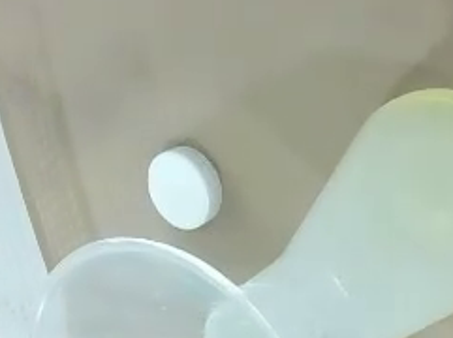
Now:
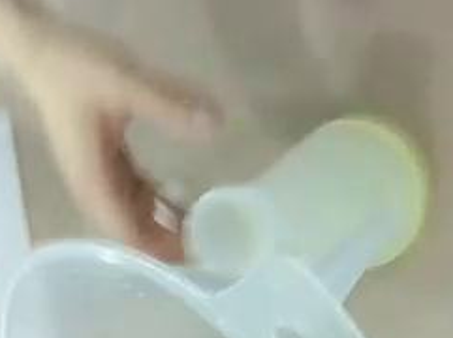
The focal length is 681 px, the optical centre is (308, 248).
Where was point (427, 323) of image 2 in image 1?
out of view
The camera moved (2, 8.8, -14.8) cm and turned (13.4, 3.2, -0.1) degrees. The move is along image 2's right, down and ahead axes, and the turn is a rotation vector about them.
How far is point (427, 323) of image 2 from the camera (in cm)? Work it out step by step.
In image 1: out of view, so can't triangulate
Depth ≈ 47.6 cm
